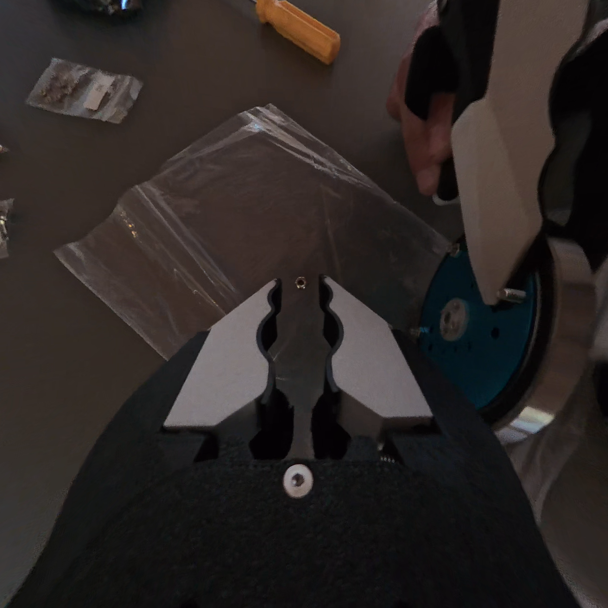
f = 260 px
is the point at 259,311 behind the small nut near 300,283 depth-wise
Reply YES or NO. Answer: NO
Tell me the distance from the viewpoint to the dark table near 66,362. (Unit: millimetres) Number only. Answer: 139
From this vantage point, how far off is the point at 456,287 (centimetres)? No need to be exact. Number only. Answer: 12
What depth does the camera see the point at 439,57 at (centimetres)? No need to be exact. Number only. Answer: 9
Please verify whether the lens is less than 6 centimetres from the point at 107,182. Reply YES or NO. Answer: NO
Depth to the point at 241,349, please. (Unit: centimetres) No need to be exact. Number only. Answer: 9
